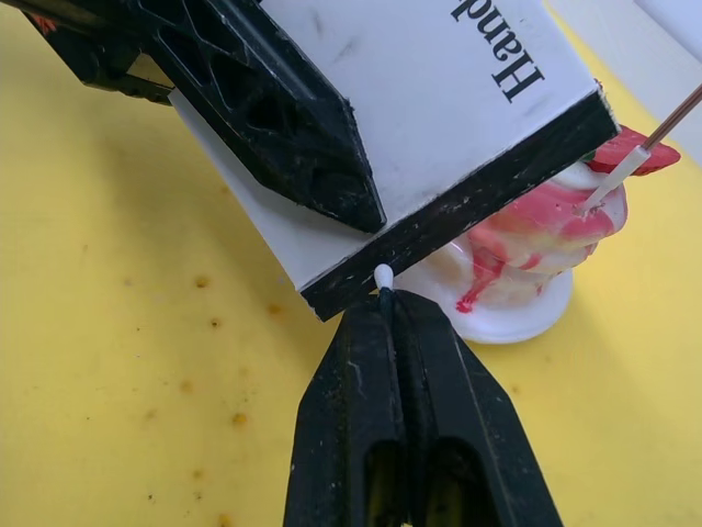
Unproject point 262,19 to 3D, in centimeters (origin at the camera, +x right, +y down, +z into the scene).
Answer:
(-2.0, -5.6, 9.9)

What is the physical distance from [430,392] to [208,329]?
113 millimetres

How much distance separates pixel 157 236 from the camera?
17.1 cm

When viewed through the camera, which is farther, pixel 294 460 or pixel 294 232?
pixel 294 232

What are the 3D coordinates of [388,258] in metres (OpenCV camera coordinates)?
(0.010, -0.001, 0.113)

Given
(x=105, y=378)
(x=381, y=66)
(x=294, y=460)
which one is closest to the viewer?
(x=294, y=460)

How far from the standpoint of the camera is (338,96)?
0.329 feet

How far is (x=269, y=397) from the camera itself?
152 millimetres

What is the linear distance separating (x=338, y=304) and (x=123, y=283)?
0.288ft

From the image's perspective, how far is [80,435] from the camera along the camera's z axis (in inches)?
5.09

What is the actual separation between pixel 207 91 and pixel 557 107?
0.266 feet

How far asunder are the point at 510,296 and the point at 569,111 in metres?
0.100

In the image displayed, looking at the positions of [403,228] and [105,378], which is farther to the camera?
[105,378]

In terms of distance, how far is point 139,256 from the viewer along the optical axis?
0.164 meters

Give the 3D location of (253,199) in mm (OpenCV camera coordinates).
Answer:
(-26, -16, 114)

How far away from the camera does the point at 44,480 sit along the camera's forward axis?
0.121m

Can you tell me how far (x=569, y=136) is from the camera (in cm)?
10.2

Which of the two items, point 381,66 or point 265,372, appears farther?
point 265,372

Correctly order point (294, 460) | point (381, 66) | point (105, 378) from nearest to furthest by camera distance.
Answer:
point (294, 460) → point (381, 66) → point (105, 378)

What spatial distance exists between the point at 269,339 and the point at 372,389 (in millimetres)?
103

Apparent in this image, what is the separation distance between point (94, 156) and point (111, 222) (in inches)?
1.39

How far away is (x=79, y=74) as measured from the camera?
0.353 ft

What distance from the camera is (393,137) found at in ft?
0.342
